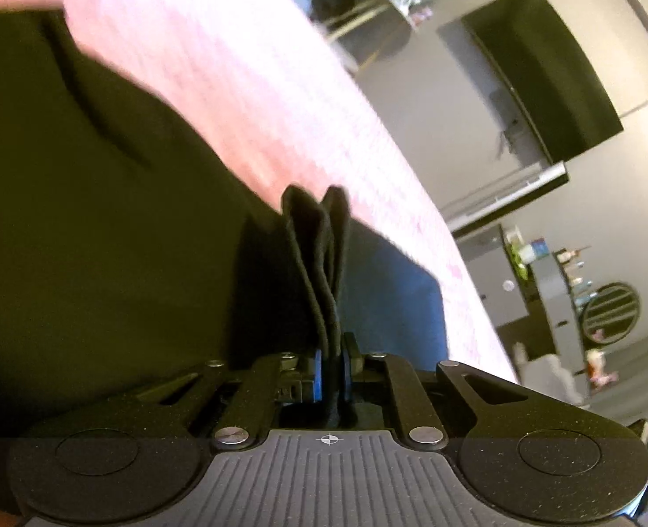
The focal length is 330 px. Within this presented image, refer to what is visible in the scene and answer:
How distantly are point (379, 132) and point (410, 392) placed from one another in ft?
1.945

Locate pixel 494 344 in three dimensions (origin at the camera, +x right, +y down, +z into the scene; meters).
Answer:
(0.361, 0.173, 0.629)

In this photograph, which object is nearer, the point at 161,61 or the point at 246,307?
the point at 246,307

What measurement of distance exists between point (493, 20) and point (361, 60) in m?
0.854

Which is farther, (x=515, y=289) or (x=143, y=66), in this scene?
(x=515, y=289)

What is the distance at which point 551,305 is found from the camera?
1.378 m

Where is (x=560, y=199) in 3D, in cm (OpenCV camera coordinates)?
(139.1, -37.8, 157.8)

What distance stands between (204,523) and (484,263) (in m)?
1.851

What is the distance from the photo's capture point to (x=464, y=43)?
1.508 meters

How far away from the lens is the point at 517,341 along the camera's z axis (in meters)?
1.453

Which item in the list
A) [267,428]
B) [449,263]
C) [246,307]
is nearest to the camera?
[267,428]

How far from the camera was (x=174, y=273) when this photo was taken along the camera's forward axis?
0.147 meters

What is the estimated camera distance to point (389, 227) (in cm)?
44.4

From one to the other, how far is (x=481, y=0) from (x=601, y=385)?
2.412m

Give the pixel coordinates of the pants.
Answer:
[323,269]

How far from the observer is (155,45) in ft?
0.742

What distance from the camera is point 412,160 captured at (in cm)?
194.2

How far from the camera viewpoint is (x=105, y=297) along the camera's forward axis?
0.118 metres
